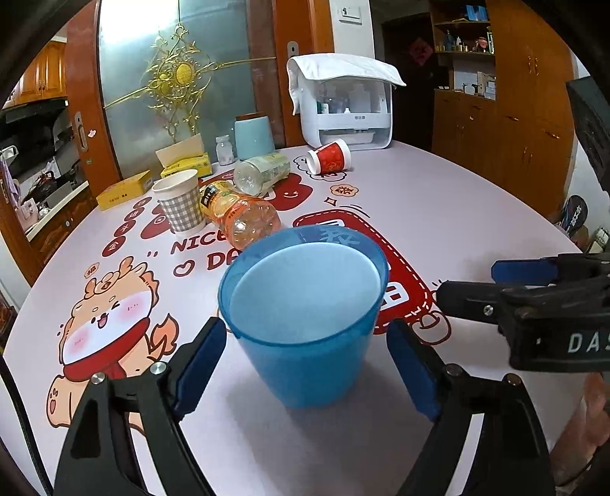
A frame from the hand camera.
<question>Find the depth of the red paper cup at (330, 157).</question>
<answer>435 millimeters.</answer>
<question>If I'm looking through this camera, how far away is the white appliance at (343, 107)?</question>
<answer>541 millimeters.</answer>
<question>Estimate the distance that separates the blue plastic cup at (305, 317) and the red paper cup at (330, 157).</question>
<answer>417 millimeters.</answer>
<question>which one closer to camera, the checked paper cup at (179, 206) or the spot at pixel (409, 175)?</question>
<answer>The checked paper cup at (179, 206).</answer>
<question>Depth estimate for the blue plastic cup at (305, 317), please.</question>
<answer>89 millimeters.</answer>
